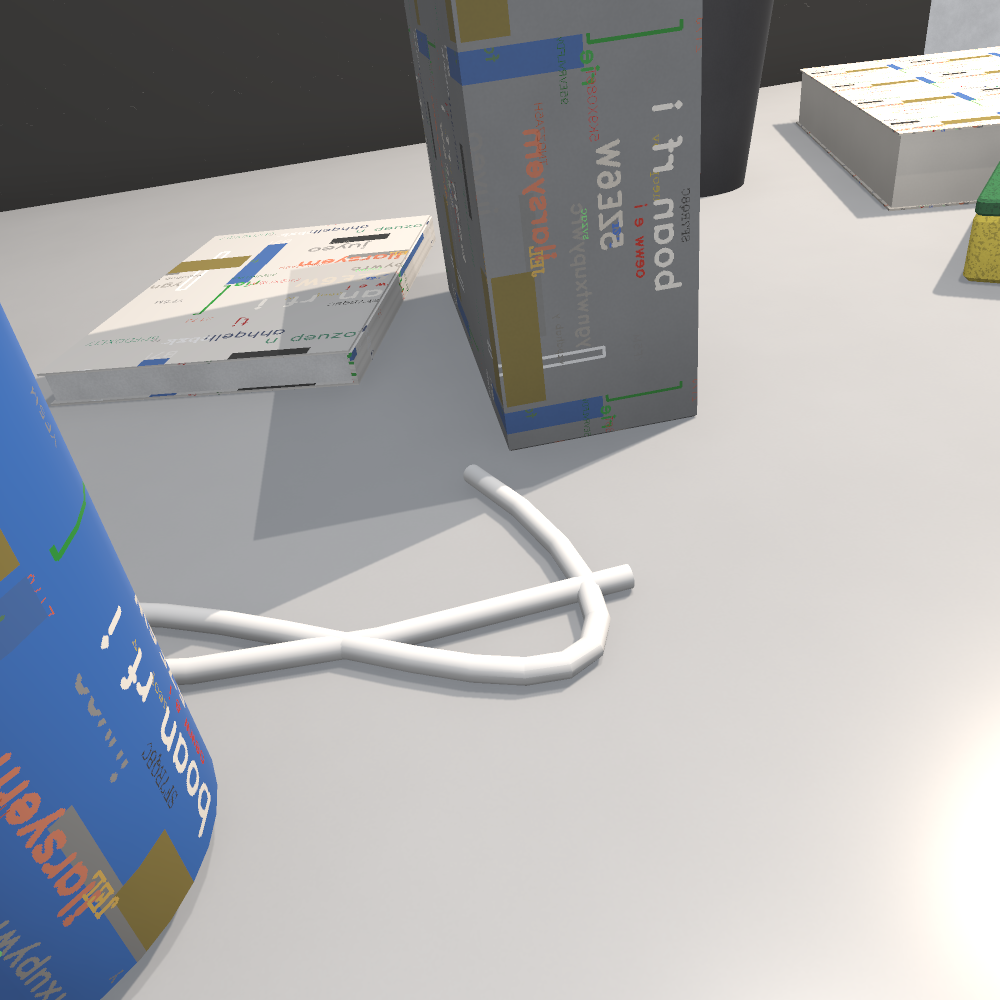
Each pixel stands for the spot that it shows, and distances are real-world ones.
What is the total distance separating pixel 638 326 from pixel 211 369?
6.58 inches

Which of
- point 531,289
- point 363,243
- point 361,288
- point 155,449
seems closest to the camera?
point 531,289

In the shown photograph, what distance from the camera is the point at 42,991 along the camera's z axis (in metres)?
0.114

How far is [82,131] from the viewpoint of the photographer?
0.671 meters

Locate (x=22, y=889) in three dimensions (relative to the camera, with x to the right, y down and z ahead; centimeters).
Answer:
(-6.2, 5.0, 10.7)

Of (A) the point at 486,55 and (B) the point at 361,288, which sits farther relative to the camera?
(B) the point at 361,288

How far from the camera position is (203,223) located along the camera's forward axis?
0.565 metres

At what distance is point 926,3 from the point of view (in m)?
0.749

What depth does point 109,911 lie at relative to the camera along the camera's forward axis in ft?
0.390

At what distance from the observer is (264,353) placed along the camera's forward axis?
30.9 centimetres

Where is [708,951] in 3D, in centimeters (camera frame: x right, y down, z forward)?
(3.1, 6.7, 12.3)

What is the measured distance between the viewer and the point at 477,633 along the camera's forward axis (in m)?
0.187

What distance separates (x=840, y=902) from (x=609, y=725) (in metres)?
0.049

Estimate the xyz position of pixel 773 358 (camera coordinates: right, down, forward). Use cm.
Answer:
(9.5, -4.9, 28.7)

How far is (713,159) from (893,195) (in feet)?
0.324

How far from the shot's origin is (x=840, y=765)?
14.7 centimetres

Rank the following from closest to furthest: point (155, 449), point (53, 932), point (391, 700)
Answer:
point (53, 932) → point (391, 700) → point (155, 449)

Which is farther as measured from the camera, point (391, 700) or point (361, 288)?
point (361, 288)

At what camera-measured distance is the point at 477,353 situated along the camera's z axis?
29.9cm

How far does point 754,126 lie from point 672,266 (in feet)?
1.521

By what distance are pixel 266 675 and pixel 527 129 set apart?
14.5cm

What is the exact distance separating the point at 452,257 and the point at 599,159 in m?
0.124

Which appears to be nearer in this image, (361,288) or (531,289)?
(531,289)
